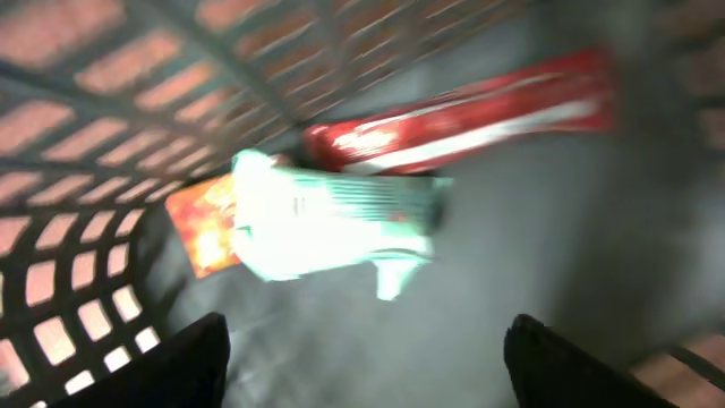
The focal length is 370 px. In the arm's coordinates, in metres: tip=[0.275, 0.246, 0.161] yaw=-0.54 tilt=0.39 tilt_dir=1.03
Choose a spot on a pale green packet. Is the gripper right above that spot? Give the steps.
Pale green packet: pixel (329, 215)
Spot straight below the gripper: (363, 255)
Offset right in the picture ≈ -0.017 m
Offset up in the picture ≈ 0.021 m
Picture right, in the arm's axes = (cos(yaw), sin(yaw)) = (cos(-0.54), sin(-0.54)) = (0.858, -0.514)
Picture up, in the arm's axes = (-sin(yaw), cos(yaw)) = (0.514, 0.858)
Move = offset right * picture right + offset up * picture up = -0.017 * (0.858, -0.514) + 0.021 * (0.514, 0.858) = (-0.004, 0.027) m
New position = tip + move = (0.275, 0.246) + (-0.004, 0.027) = (0.271, 0.273) m
Distance to move = sqrt((-0.004)^2 + 0.027^2) = 0.027 m
Lined up (within 0.02 m)? 0.027 >= 0.02, so no
